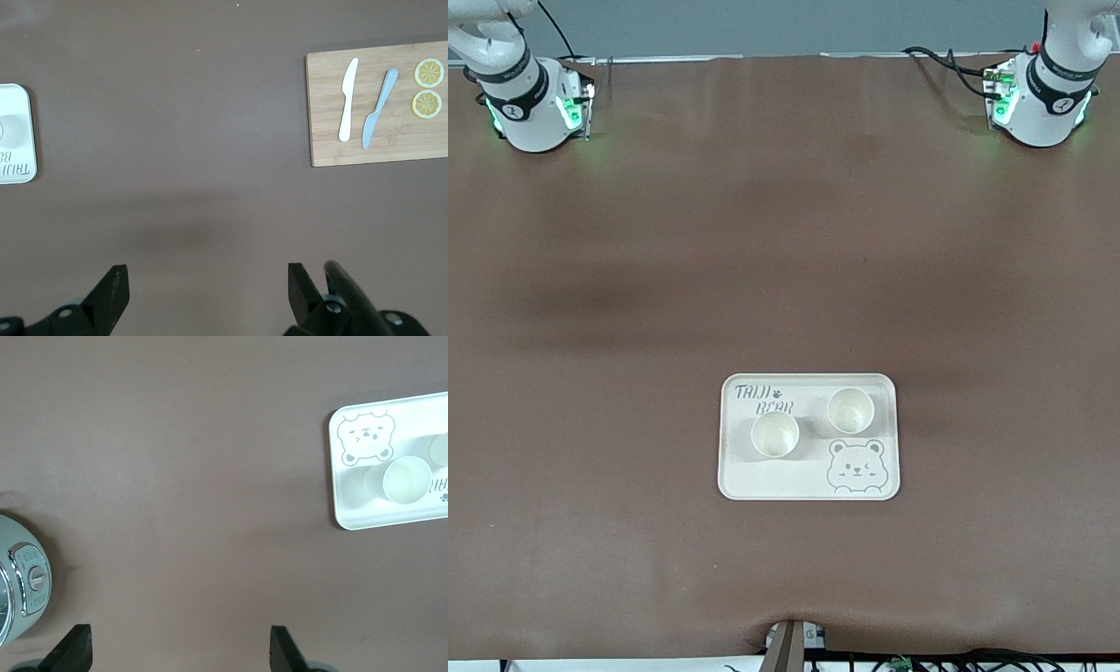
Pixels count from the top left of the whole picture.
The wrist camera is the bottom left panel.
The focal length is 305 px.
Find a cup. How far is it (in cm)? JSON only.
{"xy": [407, 482], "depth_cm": 47.4}
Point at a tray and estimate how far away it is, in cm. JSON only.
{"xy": [354, 512], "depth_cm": 56.1}
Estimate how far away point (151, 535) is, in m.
0.58
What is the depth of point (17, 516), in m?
0.57
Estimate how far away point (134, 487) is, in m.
0.56
